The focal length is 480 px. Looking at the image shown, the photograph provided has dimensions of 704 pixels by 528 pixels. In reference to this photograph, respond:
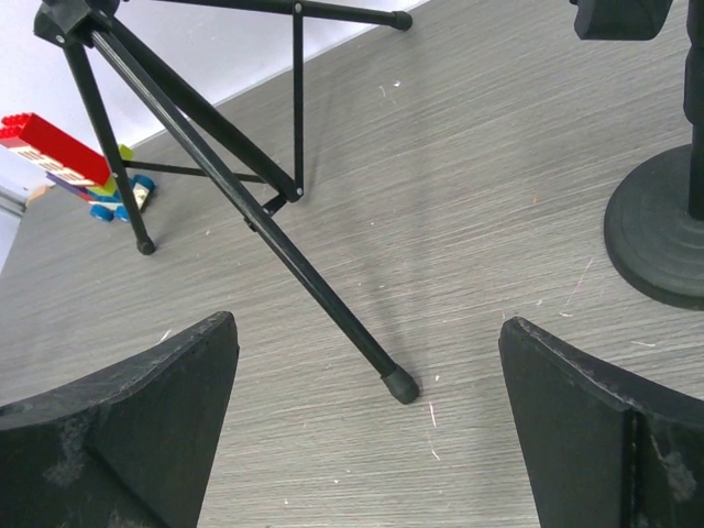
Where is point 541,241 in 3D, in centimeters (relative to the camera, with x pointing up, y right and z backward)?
(1.6, 13.4, -32.8)

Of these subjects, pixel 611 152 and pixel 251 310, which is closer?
pixel 611 152

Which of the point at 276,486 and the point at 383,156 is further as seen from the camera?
the point at 383,156

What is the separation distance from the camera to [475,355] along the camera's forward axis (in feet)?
1.044

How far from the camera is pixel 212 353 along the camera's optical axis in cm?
13.0

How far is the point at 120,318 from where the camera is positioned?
55.3 cm

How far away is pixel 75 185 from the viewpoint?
59.4cm

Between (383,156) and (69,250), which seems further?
(69,250)

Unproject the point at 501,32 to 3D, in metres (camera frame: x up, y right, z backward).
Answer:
(0.215, 0.139, -0.434)

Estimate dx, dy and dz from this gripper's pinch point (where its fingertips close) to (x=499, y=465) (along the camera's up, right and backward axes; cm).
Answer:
(-10.2, 8.5, -13.2)

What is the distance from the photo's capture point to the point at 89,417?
76 mm

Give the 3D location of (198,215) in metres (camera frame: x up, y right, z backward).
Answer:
(0.057, -0.177, -0.562)

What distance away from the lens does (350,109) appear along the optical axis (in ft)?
1.640

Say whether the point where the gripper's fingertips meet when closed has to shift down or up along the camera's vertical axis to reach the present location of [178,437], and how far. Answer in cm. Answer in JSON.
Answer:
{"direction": "down", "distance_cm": 1.9}

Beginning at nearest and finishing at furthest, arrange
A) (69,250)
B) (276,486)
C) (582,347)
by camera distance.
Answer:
1. (582,347)
2. (276,486)
3. (69,250)

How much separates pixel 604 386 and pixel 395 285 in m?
0.292

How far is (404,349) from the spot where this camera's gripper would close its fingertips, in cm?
20.7

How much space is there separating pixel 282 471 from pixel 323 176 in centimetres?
27.1

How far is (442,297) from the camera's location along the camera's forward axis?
1.148ft

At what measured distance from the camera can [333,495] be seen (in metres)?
0.328

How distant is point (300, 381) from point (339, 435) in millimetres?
58

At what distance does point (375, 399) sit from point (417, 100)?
11.08 inches

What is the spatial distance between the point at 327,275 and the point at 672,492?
36.3cm

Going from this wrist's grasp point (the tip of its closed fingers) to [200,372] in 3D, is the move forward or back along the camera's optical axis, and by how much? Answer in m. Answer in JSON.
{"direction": "back", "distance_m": 0.029}

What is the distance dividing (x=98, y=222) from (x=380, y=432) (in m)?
0.541

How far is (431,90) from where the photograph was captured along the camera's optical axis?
1.473 ft

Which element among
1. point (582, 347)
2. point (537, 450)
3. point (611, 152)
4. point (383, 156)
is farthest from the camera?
point (383, 156)
